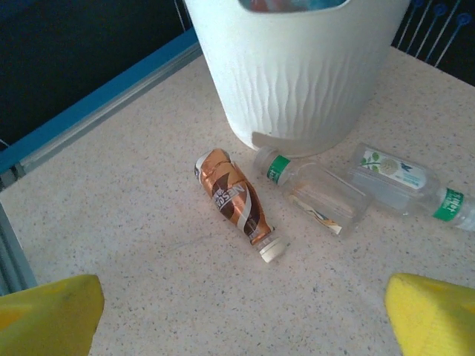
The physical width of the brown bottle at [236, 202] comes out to 5.0 centimeters.
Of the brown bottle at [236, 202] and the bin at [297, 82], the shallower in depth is the bin.
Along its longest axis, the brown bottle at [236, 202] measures 16.0 centimeters.
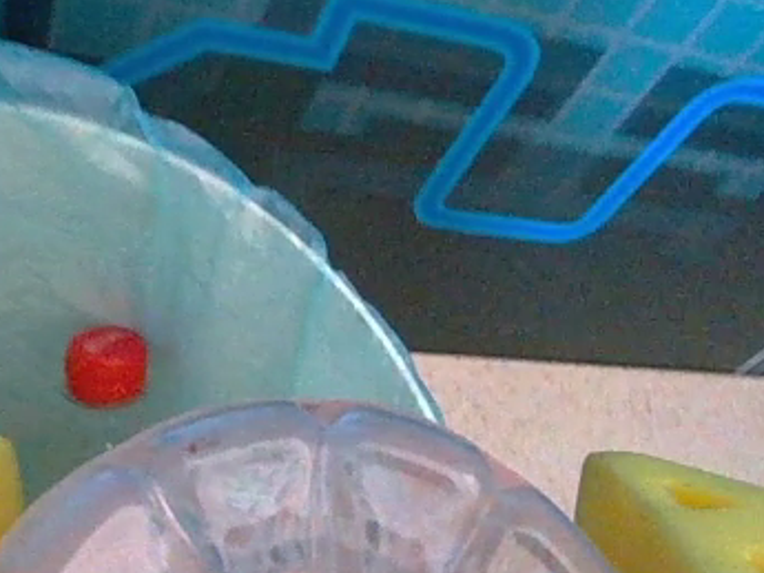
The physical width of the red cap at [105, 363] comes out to 3.0 centimeters.
